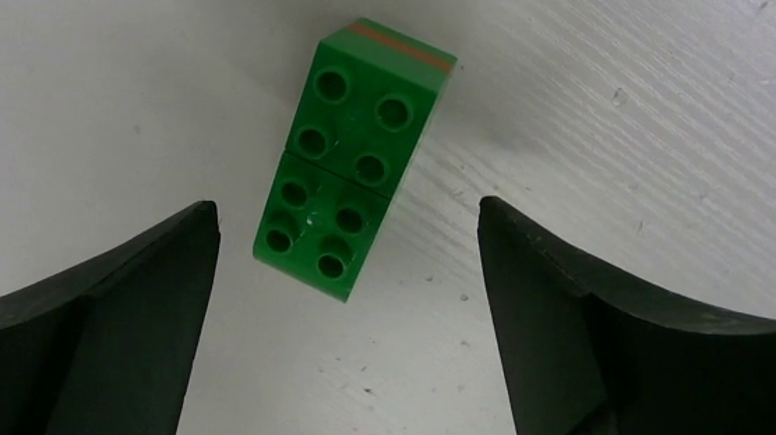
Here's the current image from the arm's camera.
**Question:** Grasp planning: width of the green brick seen at column 323, row 220, in centimetres? Reply in plain English.
**Answer:** I'd put it at 3.0 cm.

**Question:** I'd like the distance from the camera to the green brick seen at column 323, row 220. [centimetres] Reply in plain English.
**Answer:** Estimated at 14.9 cm.

